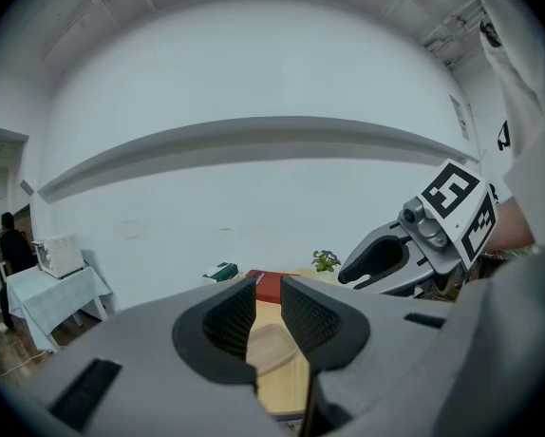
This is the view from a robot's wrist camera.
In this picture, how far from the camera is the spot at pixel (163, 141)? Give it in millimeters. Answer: Roughly 558 millimeters from the viewpoint.
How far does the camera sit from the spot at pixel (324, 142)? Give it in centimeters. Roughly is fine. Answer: Roughly 69 centimeters from the viewpoint.
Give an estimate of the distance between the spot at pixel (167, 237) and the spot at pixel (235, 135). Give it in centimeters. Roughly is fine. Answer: Around 67 centimeters.
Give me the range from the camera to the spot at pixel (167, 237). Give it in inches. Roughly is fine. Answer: 27 inches, roughly.
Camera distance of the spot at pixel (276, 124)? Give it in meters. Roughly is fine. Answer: Its depth is about 0.59 meters.
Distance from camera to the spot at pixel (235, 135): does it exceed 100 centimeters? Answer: Nope
